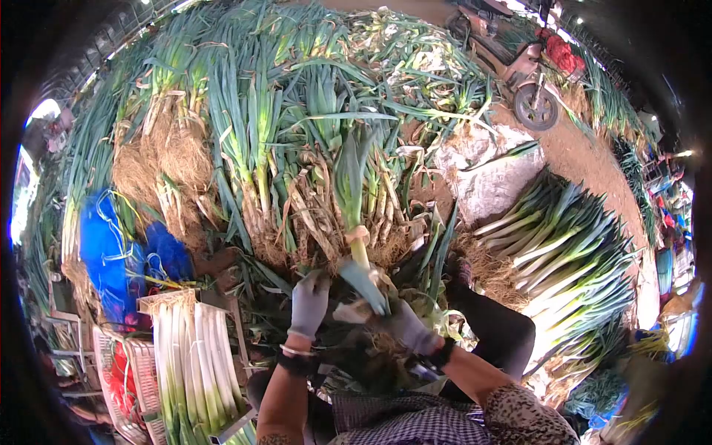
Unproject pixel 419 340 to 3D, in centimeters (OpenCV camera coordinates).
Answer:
(9.9, 20.0, 35.2)

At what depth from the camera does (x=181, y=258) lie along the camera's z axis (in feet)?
2.393

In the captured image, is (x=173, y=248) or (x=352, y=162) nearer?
(x=352, y=162)

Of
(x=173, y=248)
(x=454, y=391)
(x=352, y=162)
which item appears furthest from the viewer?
(x=173, y=248)

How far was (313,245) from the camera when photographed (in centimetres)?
72.5

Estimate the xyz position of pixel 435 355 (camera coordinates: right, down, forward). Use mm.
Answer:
(128, 226, 334)

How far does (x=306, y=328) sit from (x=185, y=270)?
0.750m

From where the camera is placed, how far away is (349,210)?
517 mm

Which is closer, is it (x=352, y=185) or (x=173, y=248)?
(x=352, y=185)

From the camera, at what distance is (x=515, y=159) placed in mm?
1142

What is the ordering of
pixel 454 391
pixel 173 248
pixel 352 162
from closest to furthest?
pixel 454 391 → pixel 352 162 → pixel 173 248

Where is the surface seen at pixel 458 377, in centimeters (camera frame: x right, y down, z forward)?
(16.9, 26.6, 30.8)

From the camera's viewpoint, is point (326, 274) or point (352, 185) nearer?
point (326, 274)

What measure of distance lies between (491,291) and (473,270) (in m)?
0.125

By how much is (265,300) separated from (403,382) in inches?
20.91

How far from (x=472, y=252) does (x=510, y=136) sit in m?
0.958

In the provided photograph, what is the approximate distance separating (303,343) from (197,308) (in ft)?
1.126

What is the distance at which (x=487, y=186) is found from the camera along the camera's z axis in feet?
3.348

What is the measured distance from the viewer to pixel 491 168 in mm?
1072

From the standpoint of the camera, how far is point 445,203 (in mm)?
946

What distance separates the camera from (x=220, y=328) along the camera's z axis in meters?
0.520

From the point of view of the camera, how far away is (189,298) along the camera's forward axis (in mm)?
443

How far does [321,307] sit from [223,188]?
27.03 inches
